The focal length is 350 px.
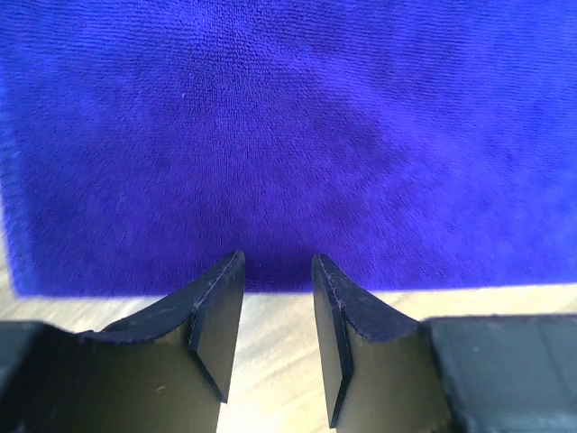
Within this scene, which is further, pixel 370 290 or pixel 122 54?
pixel 370 290

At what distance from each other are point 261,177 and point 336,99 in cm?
4.2

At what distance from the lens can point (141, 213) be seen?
0.14 metres

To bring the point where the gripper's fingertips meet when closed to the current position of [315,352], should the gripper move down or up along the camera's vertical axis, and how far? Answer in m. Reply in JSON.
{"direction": "down", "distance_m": 0.053}

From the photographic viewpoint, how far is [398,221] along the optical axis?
16.1 centimetres

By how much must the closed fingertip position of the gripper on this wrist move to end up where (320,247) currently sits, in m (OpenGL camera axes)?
(0.019, 0.004, -0.011)

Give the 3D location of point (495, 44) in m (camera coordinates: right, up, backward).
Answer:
(0.080, 0.069, -0.136)

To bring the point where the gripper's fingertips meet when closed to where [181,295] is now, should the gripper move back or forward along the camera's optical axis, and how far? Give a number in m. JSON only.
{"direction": "back", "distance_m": 0.053}

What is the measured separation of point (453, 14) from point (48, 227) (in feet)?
0.57

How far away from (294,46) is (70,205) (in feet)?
0.34

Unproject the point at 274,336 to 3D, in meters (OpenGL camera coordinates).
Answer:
(-0.008, -0.058, -0.178)

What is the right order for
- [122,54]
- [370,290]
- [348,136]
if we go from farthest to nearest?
1. [370,290]
2. [348,136]
3. [122,54]

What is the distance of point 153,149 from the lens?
5.19 inches

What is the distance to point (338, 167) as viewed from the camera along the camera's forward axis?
14.7 cm

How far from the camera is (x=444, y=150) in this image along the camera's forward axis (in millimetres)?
151

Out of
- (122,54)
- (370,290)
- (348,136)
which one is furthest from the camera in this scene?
(370,290)

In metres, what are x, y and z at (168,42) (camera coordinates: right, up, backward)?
(-0.042, 0.061, -0.119)

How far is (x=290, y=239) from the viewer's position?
0.16 meters

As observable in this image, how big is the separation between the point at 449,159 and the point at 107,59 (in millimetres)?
139

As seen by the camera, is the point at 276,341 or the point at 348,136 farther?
the point at 276,341

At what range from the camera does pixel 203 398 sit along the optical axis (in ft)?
0.27

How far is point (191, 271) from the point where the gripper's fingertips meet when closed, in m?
0.04

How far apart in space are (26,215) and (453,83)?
174 millimetres

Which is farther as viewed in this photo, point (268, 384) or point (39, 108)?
point (268, 384)

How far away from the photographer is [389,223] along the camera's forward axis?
0.529 feet

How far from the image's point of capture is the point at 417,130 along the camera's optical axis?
0.478ft

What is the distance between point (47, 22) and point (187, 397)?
12.0cm
